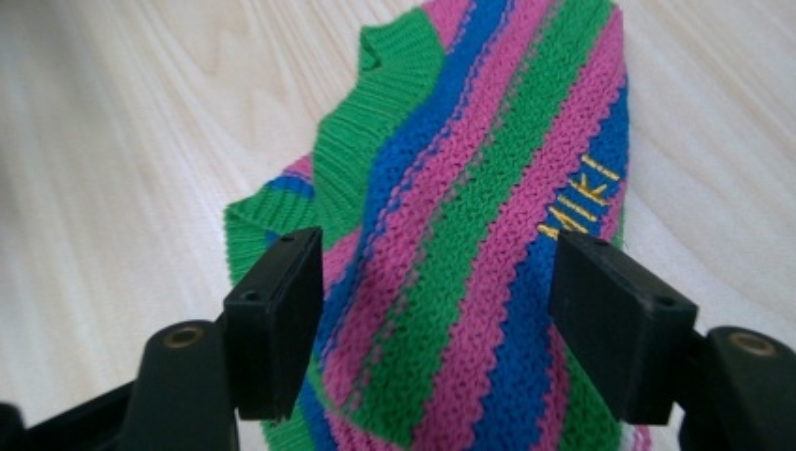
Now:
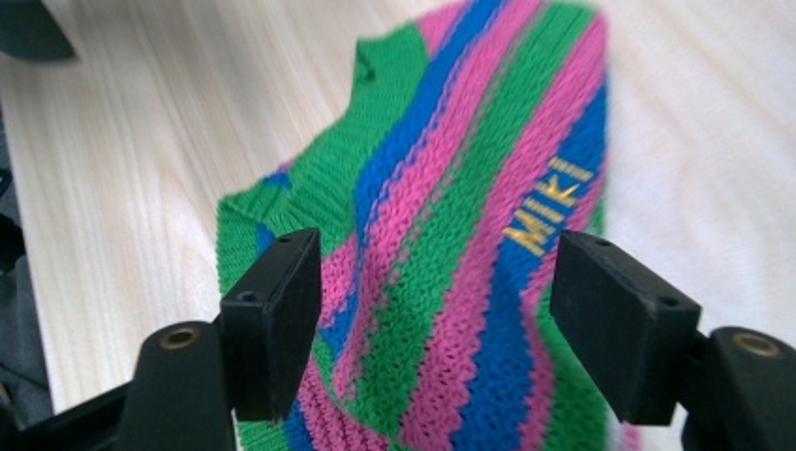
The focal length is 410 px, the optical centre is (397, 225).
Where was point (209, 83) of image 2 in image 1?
out of view
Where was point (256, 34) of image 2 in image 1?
out of view
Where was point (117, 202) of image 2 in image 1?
out of view
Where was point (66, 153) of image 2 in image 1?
out of view
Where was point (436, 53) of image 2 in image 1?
moved
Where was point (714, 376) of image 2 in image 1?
on the gripper
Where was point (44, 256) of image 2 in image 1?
out of view
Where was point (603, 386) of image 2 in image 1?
on the gripper
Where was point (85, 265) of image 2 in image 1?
out of view
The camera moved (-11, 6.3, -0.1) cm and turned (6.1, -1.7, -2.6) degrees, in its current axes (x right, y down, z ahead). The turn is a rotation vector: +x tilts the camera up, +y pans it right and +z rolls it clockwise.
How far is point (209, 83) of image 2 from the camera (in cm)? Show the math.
Match in image 1: out of view, so can't triangulate
Depth ≈ 19.7 cm
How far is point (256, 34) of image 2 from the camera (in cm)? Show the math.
Match in image 1: out of view, so can't triangulate
Depth ≈ 20.2 cm
